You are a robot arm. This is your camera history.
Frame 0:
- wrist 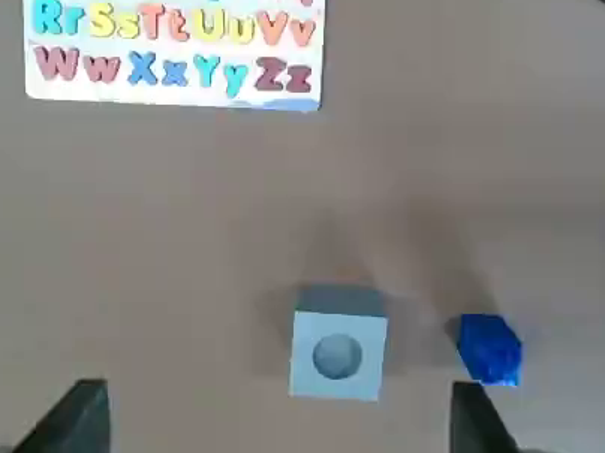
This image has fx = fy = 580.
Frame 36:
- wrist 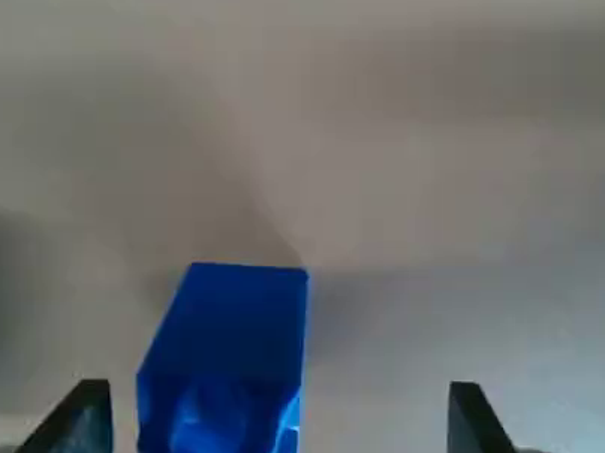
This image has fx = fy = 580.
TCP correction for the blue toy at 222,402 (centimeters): 1.6 left, 0.1 down
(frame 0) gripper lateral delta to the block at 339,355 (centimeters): 2.6 right
